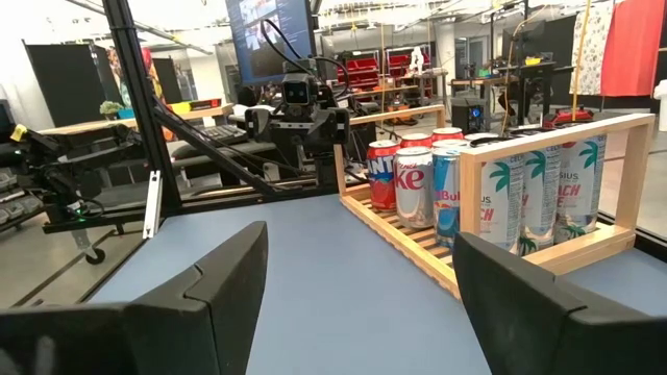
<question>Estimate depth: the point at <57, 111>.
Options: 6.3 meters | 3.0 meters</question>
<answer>3.0 meters</answer>
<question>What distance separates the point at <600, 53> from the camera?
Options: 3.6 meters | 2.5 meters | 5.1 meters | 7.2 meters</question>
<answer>5.1 meters</answer>
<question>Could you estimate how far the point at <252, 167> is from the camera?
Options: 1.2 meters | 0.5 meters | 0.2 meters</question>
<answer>1.2 meters</answer>
